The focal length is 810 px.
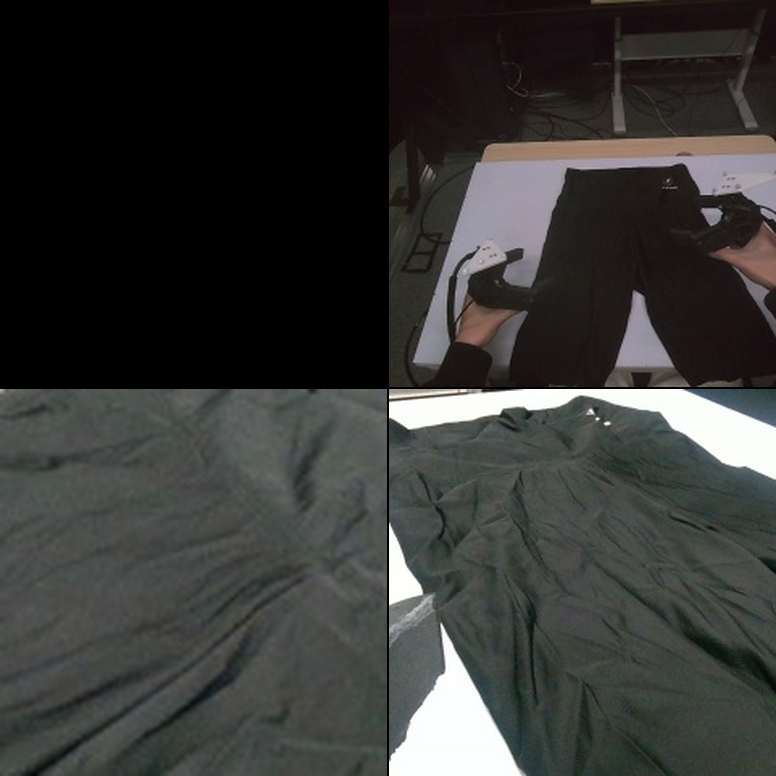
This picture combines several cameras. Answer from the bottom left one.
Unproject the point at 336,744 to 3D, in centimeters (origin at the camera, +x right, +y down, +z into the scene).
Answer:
(4.1, 4.7, 24.1)

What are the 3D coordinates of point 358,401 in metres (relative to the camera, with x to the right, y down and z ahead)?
(0.068, -0.076, 0.353)

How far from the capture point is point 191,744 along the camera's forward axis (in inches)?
9.38

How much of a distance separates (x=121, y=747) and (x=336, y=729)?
6.4 cm

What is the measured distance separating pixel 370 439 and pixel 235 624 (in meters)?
0.11

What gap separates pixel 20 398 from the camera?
0.35 metres

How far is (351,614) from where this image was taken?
10.47 inches

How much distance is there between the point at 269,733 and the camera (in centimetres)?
24.2

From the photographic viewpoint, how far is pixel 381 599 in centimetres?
26.8

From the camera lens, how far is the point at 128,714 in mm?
241

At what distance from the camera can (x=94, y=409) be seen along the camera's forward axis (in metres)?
0.34

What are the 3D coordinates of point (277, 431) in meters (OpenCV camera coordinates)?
(0.033, -0.061, 0.340)

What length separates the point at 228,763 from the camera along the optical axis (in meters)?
0.24

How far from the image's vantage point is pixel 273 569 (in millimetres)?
281

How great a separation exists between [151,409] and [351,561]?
11.6 cm
